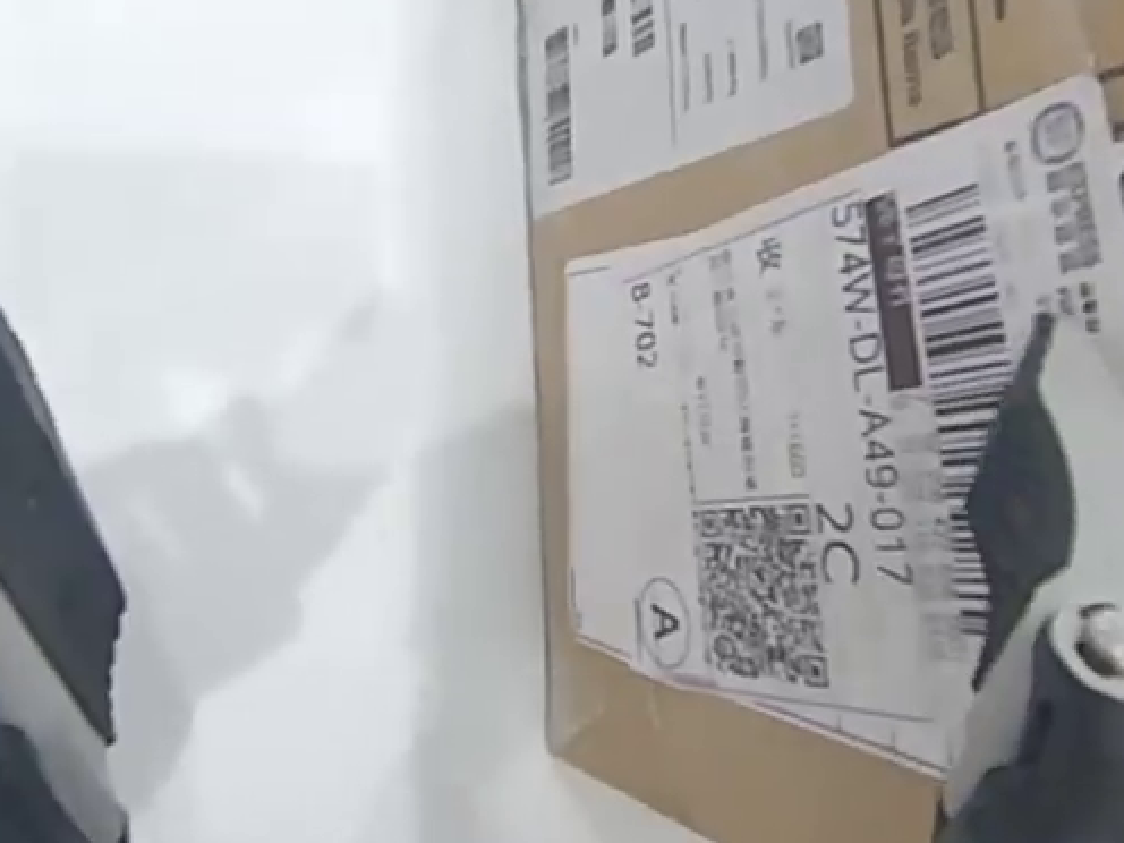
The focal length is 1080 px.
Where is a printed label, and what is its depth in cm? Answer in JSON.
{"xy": [785, 388], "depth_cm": 16.0}
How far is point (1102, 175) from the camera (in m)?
0.117
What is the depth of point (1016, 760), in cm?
7.8
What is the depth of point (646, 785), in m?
0.189
